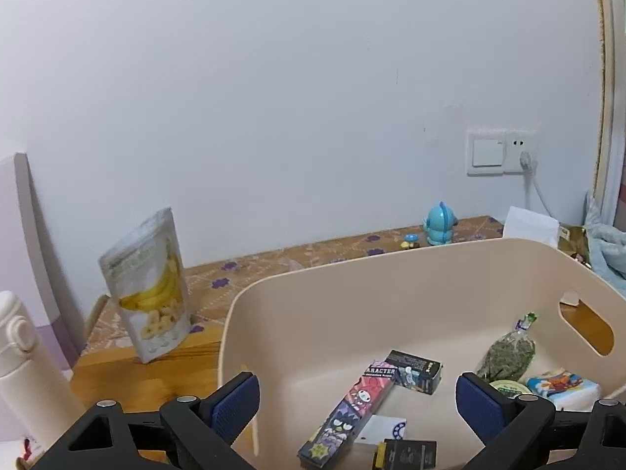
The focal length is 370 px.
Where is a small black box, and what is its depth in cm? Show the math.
Location: (417, 371)
Endpoints: (407, 388), (416, 356)
Size in pixels = √((416 − 407)² + (388 − 356)²) = 33 px
Actual size ≈ 3.1 cm
Depth = focal length × actual size / size in pixels = 370 × 3.1 / 33 = 34.8 cm
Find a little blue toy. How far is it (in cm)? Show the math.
Location: (439, 223)
Endpoints: (424, 220), (453, 227)
Size in pixels = √((453 − 424)² + (227 − 220)²) = 30 px
Actual size ≈ 4.9 cm
Depth = focal length × actual size / size in pixels = 370 × 4.9 / 30 = 60.4 cm
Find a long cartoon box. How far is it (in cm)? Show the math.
Location: (347, 419)
Endpoints: (336, 405), (362, 427)
Size in pixels = √((362 − 336)² + (427 − 405)²) = 34 px
Actual size ≈ 2.7 cm
Depth = focal length × actual size / size in pixels = 370 × 2.7 / 34 = 29.4 cm
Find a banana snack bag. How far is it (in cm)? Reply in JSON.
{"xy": [149, 287], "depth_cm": 37.3}
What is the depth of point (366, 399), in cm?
28.6
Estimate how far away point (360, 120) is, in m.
0.56
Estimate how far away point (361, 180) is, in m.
0.61
